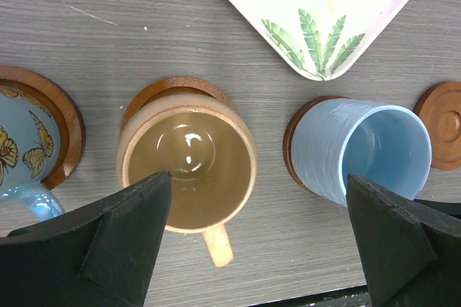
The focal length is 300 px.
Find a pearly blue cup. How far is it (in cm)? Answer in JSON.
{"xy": [336, 145], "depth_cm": 22.8}
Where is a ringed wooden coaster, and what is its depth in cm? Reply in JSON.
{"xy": [15, 77], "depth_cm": 22.9}
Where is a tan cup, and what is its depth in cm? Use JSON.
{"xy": [185, 138], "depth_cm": 26.8}
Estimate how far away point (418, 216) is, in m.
0.088
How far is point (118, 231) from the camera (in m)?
0.095
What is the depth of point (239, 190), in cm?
21.3
